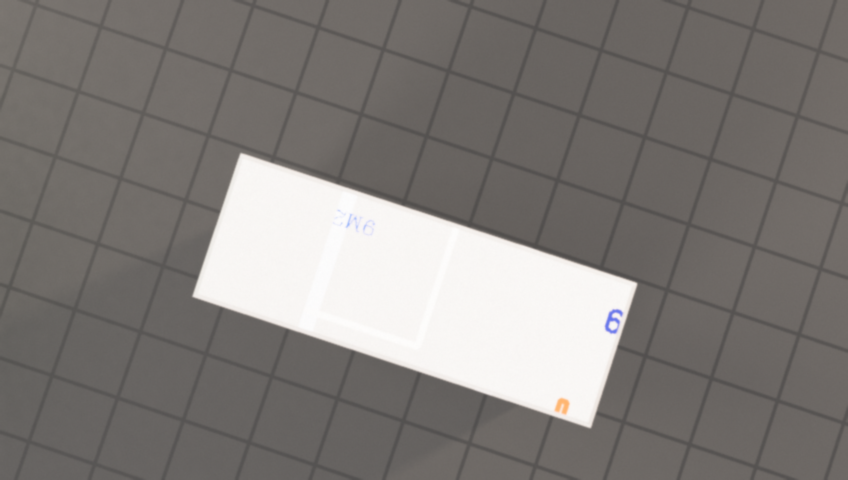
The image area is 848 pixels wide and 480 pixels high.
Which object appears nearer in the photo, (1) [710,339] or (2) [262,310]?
(2) [262,310]

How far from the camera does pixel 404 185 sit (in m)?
0.324

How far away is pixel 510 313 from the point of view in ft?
0.759

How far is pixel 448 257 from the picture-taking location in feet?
0.760

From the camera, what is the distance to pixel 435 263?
23.2 cm

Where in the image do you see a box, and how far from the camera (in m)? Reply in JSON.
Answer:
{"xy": [415, 290], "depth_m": 0.231}

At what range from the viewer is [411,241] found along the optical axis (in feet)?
0.761

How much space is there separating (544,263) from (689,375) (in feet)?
0.338

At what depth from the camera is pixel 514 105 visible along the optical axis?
1.064 feet

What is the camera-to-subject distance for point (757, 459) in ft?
1.052

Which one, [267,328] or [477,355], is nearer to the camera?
[477,355]

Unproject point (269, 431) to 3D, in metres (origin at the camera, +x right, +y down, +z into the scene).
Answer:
(-0.036, 0.045, 0.321)

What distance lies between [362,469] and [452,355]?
0.098 m

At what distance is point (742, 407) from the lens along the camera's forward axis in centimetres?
32.1

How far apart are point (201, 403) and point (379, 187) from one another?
0.066m

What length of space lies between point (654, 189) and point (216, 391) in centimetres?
11.4

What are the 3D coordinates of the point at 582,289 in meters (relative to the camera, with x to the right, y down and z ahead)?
(0.027, 0.008, 0.231)

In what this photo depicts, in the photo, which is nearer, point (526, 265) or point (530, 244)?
point (526, 265)
